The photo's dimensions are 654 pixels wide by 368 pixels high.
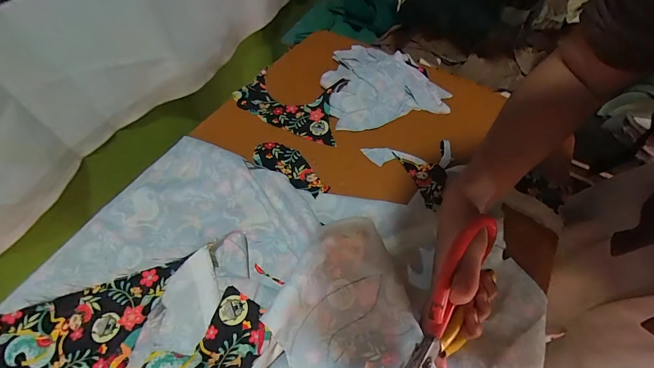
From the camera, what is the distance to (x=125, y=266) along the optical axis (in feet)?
1.165

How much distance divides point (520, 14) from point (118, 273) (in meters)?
0.911

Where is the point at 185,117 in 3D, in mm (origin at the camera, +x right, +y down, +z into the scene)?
(-312, -147, 705)

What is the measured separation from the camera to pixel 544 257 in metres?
0.368

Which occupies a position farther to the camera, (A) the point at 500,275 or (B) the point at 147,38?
(B) the point at 147,38

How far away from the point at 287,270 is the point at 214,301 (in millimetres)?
81

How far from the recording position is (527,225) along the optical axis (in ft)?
1.236

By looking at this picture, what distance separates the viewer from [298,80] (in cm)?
60.9

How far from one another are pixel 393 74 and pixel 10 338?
0.562 m

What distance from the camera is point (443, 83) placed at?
52.7 cm

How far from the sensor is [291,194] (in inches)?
14.38

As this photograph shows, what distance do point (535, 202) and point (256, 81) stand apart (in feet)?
1.430

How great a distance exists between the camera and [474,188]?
0.302 m

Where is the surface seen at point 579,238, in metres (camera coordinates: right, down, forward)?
(0.318, 0.069, 0.403)

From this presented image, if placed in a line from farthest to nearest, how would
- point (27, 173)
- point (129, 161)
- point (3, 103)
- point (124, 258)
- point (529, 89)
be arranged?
point (129, 161)
point (27, 173)
point (3, 103)
point (124, 258)
point (529, 89)

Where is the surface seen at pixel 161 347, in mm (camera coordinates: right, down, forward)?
(-162, 159, 312)

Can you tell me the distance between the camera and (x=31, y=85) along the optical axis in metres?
0.414

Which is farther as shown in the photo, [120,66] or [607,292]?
[120,66]

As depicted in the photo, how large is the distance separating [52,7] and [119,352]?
1.363ft

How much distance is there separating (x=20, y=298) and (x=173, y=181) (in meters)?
0.191

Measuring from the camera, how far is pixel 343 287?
311 millimetres

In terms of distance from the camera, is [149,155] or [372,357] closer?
[372,357]

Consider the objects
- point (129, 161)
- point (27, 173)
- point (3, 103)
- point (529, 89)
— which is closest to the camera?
point (529, 89)
